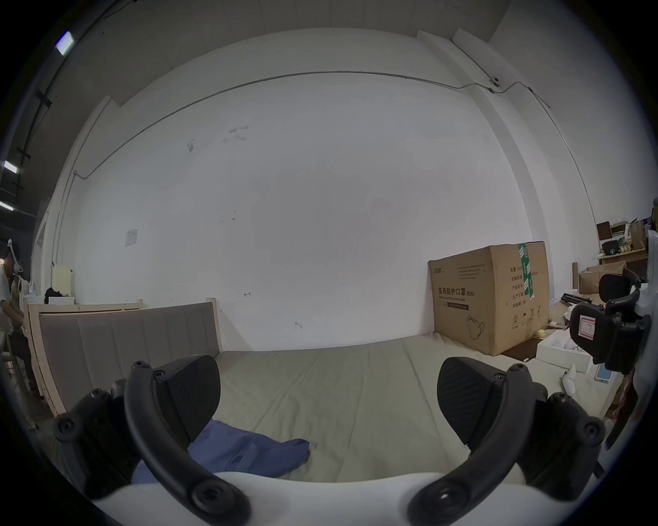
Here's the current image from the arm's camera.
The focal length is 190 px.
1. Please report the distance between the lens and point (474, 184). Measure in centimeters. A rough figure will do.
Looks like 130 cm.
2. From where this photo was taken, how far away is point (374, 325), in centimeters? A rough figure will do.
Estimated at 120 cm.
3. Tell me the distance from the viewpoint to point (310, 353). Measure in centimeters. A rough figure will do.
That's 108 cm.
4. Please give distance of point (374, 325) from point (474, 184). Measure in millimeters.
Estimated: 1475 mm.
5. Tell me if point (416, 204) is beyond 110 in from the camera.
no
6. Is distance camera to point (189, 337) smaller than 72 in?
yes
